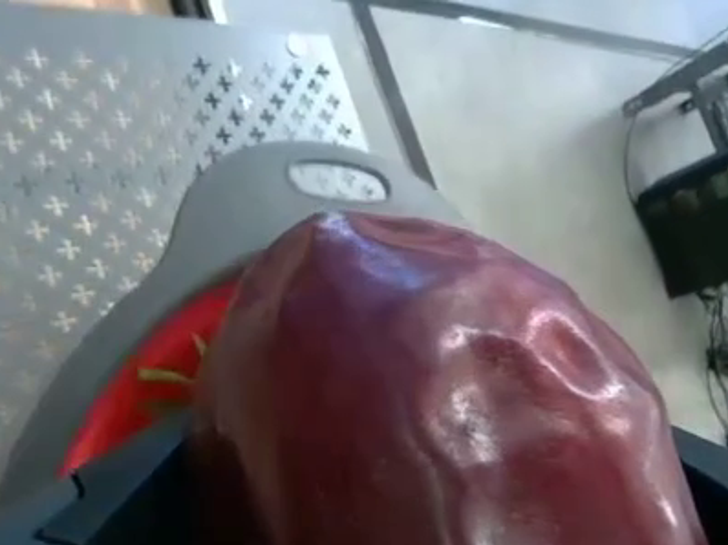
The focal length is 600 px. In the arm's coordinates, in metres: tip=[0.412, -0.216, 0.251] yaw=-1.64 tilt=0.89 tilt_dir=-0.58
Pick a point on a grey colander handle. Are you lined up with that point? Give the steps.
Grey colander handle: pixel (337, 180)
Spot straight below the gripper: (414, 427)
Offset right in the picture ≈ 0.004 m
Offset up in the picture ≈ 0.079 m
Picture right, in the arm's axes = (cos(yaw), sin(yaw)) = (cos(-1.64), sin(-1.64)) = (-0.069, -0.998)
Picture up, in the arm's axes = (-sin(yaw), cos(yaw)) = (0.998, -0.069)
Move = offset right × picture right + offset up × picture up = 0.004 × (-0.069, -0.998) + 0.079 × (0.998, -0.069) = (0.079, -0.009) m
Target = tip + move = (0.412, -0.216) + (0.079, -0.009) = (0.491, -0.225) m
Length of the move = √(0.079² + (-0.009)²) = 0.080 m
Lined up (within 0.02 m)? 0.080 ≥ 0.02, so no
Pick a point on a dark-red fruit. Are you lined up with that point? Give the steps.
Dark-red fruit: pixel (452, 439)
Spot straight below the gripper: (414, 427)
Offset right in the picture ≈ -0.025 m, after correcting for the viewing angle (in raw pixels, the point is right of the landing spot)
Offset up in the picture ≈ -0.012 m
Picture right, in the arm's axes = (cos(yaw), sin(yaw)) = (cos(-1.64), sin(-1.64)) = (-0.069, -0.998)
Picture up, in the arm's axes = (-sin(yaw), cos(yaw)) = (0.998, -0.069)
Move = offset right × picture right + offset up × picture up = -0.025 × (-0.069, -0.998) + (-0.012) × (0.998, -0.069) = (-0.010, 0.026) m
Target = tip + move = (0.412, -0.216) + (-0.010, 0.026) = (0.402, -0.190) m
Length of the move = √((-0.010)² + 0.026²) = 0.028 m
Lined up (within 0.02 m)? 0.028 ≥ 0.02, so no
